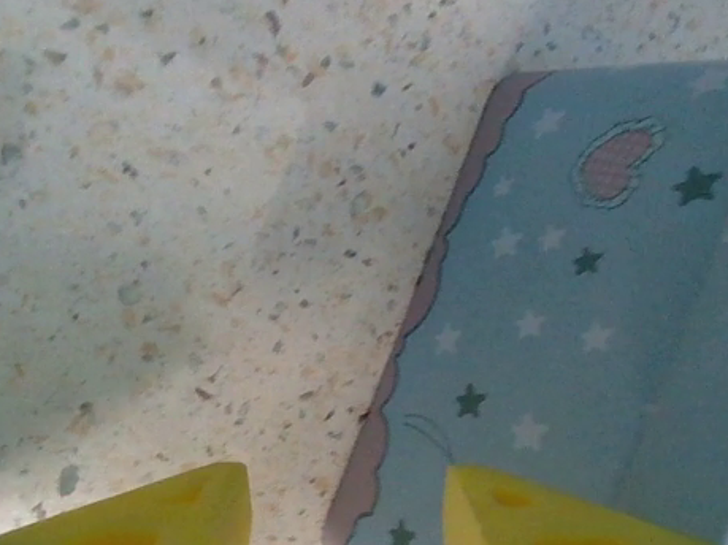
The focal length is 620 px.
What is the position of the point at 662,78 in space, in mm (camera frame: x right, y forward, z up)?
(52, 110, 34)

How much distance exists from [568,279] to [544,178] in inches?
0.89

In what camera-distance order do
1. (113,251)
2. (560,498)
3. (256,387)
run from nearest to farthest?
(560,498) → (113,251) → (256,387)

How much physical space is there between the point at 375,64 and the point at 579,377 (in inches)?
2.74

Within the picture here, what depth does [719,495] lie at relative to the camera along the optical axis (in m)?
0.082

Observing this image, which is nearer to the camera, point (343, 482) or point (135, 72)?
point (135, 72)

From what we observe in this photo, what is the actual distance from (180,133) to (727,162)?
86mm

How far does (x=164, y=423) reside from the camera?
0.364 feet

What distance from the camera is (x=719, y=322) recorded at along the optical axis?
0.089 metres

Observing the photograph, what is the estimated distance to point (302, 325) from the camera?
12.4 centimetres

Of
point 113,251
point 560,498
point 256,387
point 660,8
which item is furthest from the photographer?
point 660,8

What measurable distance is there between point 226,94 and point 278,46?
0.013 m

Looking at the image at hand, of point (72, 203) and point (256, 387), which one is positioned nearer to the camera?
point (72, 203)

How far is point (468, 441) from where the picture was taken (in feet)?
0.381

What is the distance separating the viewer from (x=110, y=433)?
0.105 meters

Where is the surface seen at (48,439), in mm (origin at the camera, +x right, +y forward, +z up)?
(-52, 99, -28)

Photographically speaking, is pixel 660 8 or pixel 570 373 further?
pixel 660 8

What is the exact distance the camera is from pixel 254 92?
0.354 feet

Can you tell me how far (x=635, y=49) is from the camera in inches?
6.60

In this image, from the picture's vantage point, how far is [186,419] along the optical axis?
113mm

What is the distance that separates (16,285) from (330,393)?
0.065 meters

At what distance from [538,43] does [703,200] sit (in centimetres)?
6.7

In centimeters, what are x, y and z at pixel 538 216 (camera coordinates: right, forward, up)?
(3.3, 12.0, 1.1)
